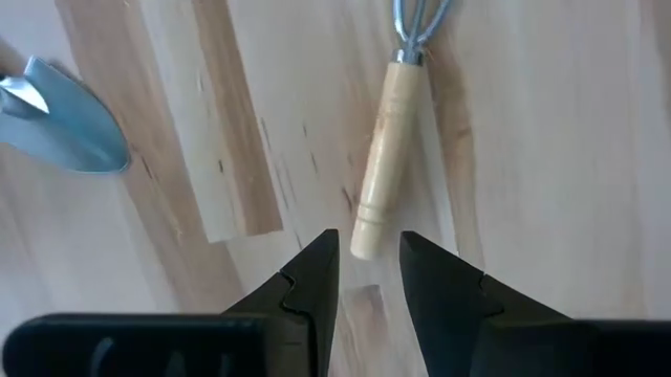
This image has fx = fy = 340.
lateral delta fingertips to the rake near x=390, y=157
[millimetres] Right: 14 mm.
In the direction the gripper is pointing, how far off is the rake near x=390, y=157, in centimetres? Approx. 5.7 cm.
